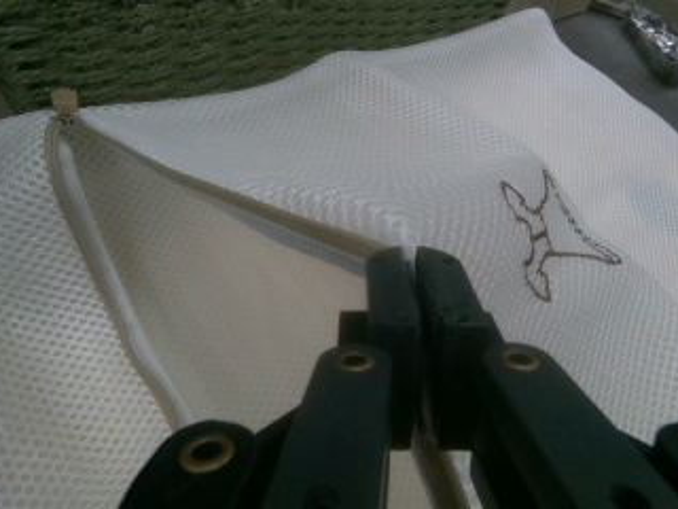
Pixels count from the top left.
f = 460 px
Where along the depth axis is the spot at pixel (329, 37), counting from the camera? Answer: Approximately 312 mm
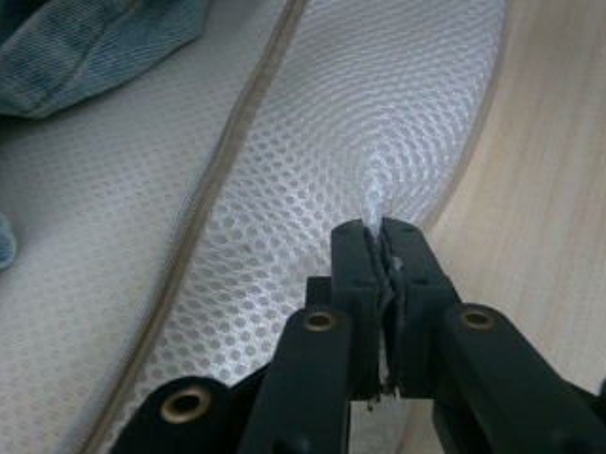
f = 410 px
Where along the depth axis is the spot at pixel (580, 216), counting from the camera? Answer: Approximately 114 mm
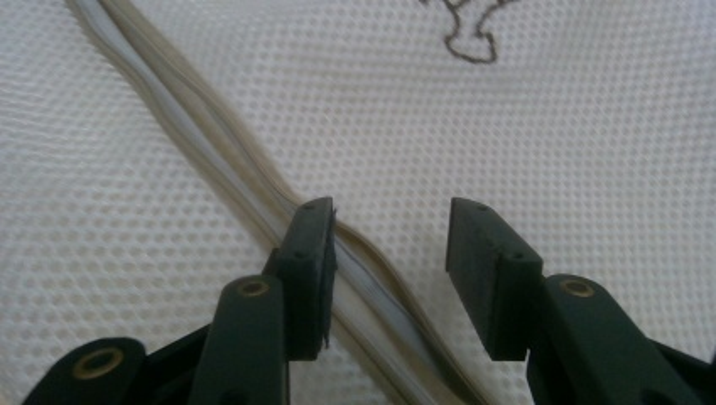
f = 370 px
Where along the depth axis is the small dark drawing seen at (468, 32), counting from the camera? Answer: Approximately 168 mm
